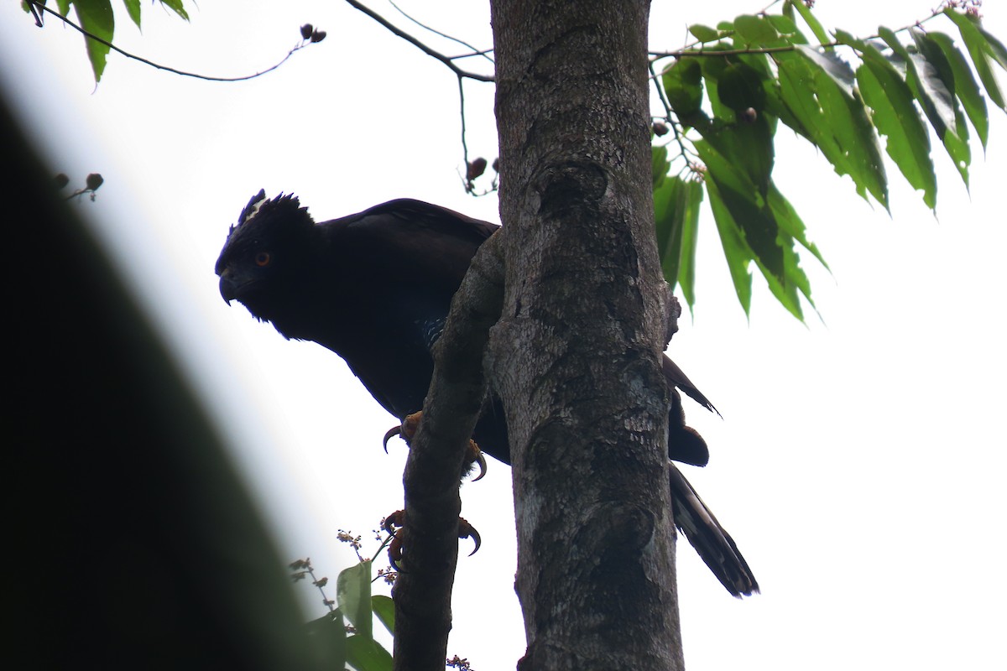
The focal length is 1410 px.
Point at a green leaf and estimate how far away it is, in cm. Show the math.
Location: (756, 233)
Edges: (704, 141), (802, 320)
Size in pixels = sqrt((802 - 704)**2 + (320 - 141)**2) = 204 px
Actual size ~ 18.0 cm
Depth = focal length * actual size / size in pixels = 1410 * 18.0 / 204 = 124.4 cm
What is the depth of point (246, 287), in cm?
146.4
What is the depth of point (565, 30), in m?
0.918
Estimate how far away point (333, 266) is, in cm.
144.0
